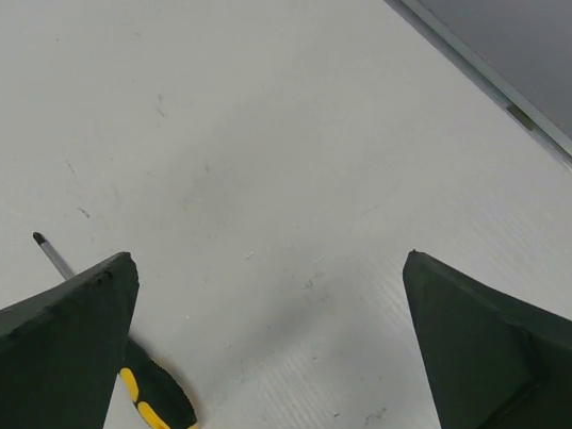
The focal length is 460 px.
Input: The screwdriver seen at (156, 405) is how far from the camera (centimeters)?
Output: 28.9cm
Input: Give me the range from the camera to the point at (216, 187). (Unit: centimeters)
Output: 34.9cm
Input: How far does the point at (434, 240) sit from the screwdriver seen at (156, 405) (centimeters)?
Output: 21.1cm
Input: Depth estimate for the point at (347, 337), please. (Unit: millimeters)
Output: 306mm
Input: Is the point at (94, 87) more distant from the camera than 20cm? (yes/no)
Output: Yes
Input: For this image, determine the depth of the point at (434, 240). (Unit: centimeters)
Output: 31.3cm
